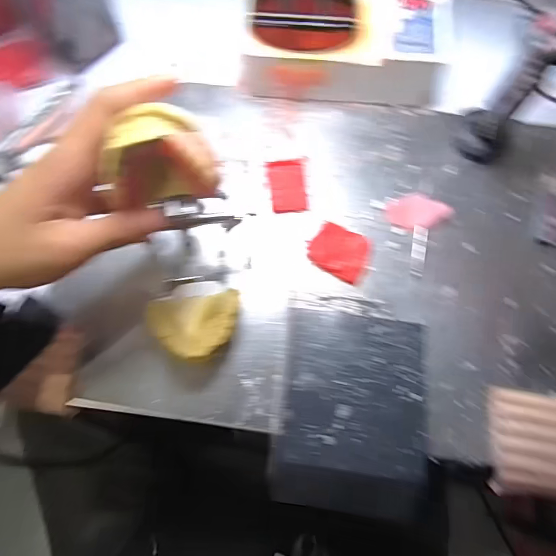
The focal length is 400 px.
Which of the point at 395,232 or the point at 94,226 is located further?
the point at 395,232

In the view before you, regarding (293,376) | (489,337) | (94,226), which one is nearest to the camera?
(94,226)

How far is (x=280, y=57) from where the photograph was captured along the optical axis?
1.251ft

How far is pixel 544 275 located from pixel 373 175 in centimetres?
17.3

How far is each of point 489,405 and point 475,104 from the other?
28.5 cm

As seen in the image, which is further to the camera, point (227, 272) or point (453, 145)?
point (453, 145)

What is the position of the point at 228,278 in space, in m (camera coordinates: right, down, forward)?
(-0.043, 0.000, 0.347)

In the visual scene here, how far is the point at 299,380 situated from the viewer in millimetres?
242

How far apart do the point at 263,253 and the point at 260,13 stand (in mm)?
234

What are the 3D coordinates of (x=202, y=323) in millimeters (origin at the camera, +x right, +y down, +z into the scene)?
(-57, 35, 306)

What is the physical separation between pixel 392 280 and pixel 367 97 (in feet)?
0.632

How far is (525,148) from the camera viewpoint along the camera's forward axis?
39.9 centimetres

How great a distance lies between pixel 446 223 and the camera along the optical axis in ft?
1.207

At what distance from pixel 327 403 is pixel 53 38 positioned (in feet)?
1.430

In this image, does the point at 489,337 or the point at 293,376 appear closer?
the point at 293,376

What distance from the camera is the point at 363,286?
34.9cm

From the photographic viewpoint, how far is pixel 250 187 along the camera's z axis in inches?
14.58

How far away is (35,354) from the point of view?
25.5cm

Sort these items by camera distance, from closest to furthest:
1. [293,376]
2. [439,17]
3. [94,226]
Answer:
[94,226], [293,376], [439,17]

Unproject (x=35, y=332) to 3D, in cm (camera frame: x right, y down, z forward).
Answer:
(-15.5, 3.5, 25.4)

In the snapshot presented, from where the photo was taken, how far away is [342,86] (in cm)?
40.0

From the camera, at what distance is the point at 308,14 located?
1.286 feet
